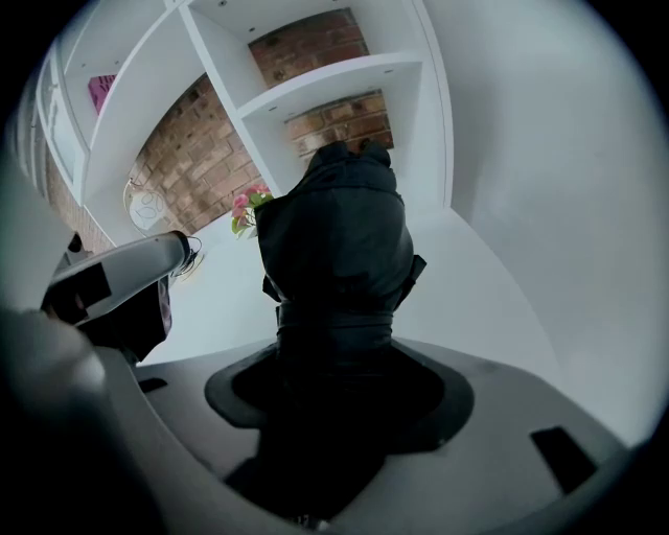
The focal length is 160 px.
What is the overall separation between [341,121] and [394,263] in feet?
1.71

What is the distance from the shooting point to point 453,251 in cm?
20.7

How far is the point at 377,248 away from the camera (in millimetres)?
87

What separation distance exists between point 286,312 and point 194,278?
1.868 feet

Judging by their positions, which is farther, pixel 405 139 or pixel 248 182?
pixel 248 182

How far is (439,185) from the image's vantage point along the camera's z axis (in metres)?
0.24

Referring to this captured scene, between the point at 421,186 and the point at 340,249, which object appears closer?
the point at 340,249

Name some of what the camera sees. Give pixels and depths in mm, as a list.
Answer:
- folded black fabric umbrella (339, 241): 83 mm

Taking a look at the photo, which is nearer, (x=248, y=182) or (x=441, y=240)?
(x=441, y=240)

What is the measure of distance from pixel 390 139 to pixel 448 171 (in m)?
0.31

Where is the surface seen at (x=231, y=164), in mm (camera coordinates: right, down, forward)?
(-376, -353, 459)

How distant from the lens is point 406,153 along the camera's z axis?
30.9cm

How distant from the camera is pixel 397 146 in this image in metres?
0.34

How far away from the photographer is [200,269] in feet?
1.51

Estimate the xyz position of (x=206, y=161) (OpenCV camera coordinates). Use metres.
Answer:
(-0.483, -0.377, 0.433)

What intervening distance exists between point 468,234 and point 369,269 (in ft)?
0.80

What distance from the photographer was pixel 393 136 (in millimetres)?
333

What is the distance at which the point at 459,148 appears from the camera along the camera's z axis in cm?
28.9
